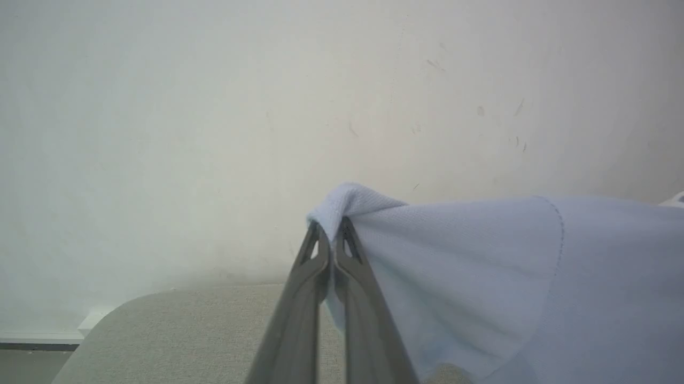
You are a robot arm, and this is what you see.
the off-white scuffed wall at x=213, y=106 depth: 40.0 centimeters
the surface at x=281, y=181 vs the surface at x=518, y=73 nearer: the surface at x=518, y=73
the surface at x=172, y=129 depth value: 41.7 centimeters
